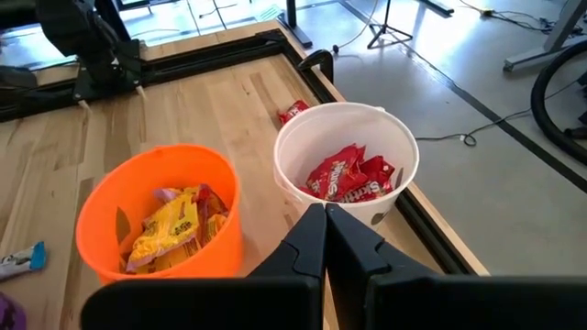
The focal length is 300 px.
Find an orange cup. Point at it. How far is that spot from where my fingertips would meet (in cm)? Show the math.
Where the fingertips would meet: at (328, 215), depth ≈ 10.9 cm
Orange cup: at (182, 165), depth ≈ 33.3 cm
Forward = object depth − fingertip depth = 33.3 − 10.9 = 22.4 cm
Right of the fingertips ≈ -14.2 cm
Down from the fingertips ≈ -1.8 cm
Total distance = √(forward² + right² + down²) = √(22.4² + (-14.2)² + (-1.8)²) = 26.6 cm
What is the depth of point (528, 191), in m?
1.406
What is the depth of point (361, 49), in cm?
236.9
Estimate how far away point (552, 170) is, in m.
1.474
